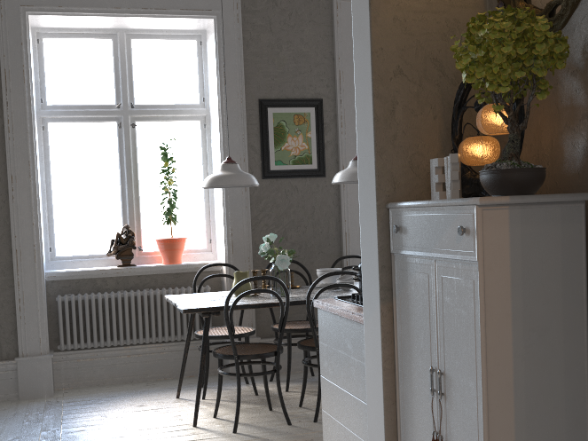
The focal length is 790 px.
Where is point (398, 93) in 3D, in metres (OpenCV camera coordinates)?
(0.37, -0.45, 2.81)

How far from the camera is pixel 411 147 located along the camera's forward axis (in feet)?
9.25

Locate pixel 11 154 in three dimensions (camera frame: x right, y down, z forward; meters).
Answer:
(-2.02, -0.47, 5.61)

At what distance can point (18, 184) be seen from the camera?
563cm

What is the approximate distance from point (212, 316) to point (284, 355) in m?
0.65

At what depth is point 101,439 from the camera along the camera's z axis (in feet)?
14.8

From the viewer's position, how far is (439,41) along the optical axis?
112 inches

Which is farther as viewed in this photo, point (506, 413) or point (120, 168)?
point (120, 168)

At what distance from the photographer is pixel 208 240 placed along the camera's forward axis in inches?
253

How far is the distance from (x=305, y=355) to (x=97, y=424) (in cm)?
138

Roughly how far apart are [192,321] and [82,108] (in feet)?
6.55

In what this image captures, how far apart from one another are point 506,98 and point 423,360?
0.87m

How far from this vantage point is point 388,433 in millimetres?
2798

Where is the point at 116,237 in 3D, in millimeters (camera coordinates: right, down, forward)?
(-1374, 131, 6064)

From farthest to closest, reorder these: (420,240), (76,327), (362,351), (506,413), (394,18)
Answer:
(76,327) → (362,351) → (394,18) → (420,240) → (506,413)

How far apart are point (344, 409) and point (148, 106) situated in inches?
144

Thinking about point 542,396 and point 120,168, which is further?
point 120,168

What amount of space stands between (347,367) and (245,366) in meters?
2.84

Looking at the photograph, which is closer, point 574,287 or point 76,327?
point 574,287

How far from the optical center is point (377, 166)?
9.14 feet

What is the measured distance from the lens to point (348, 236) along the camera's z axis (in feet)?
20.7

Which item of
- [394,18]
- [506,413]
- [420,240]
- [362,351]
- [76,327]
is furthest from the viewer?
[76,327]

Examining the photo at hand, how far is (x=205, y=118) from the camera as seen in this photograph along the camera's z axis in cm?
642
